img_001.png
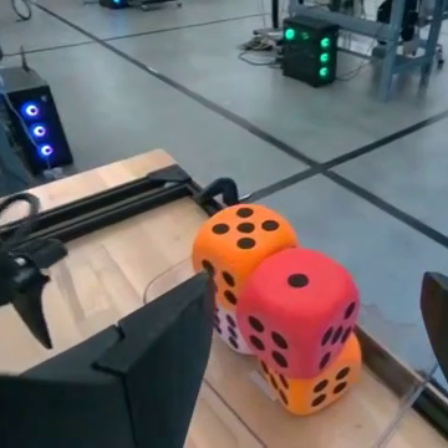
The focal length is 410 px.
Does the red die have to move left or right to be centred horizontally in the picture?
left
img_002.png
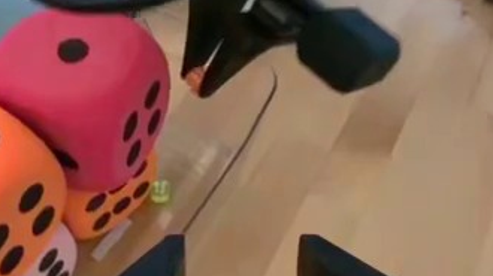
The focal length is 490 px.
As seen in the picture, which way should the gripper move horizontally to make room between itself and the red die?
right
